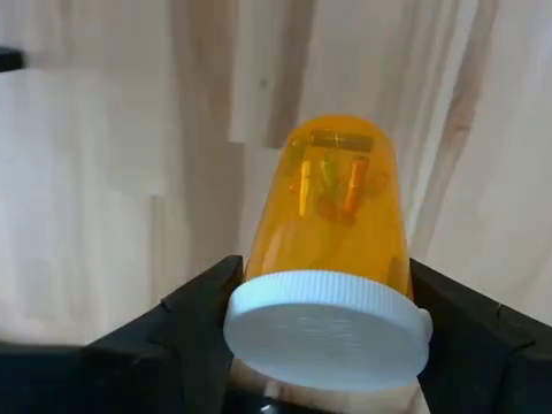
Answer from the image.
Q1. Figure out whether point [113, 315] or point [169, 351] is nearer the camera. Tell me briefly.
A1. Point [169, 351] is closer.

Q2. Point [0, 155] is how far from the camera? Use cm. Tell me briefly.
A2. That's 28.9 centimetres.

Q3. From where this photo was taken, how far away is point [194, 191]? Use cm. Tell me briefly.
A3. 27.6 centimetres or so.

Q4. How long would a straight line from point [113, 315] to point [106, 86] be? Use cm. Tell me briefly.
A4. Best guess: 19.5 centimetres.

